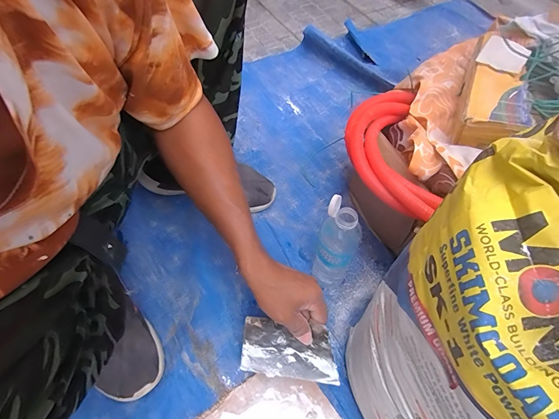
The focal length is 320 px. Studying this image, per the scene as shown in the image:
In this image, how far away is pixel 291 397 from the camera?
498 mm

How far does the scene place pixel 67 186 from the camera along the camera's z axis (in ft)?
0.842

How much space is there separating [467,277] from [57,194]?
0.999 feet

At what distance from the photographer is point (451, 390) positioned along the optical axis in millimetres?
240

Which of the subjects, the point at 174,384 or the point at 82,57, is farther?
the point at 174,384

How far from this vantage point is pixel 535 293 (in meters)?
0.190

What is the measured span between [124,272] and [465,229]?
58.8 centimetres

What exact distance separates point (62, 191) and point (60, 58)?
98 mm

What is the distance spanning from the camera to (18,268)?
0.241 m

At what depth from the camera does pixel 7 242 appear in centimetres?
22.5

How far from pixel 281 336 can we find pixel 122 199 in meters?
0.301

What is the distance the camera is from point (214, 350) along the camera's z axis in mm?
525

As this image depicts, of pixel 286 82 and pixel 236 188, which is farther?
pixel 286 82

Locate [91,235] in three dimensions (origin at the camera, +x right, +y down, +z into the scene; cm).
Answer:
(-19.1, 2.6, 33.2)

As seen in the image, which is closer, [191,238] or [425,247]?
[425,247]

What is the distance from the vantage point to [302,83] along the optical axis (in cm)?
94.9

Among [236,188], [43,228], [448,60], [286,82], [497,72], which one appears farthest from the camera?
[286,82]

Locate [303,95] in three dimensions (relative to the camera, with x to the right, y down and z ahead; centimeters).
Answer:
(7.2, -33.3, 92.1)

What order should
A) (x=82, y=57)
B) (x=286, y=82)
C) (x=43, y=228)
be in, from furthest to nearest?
(x=286, y=82) → (x=43, y=228) → (x=82, y=57)

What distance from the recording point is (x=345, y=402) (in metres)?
0.492

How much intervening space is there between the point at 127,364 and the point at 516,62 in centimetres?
73.6

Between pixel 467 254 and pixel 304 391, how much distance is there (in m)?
0.398

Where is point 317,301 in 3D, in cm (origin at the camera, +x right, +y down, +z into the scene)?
(4.9, 11.9, 40.7)
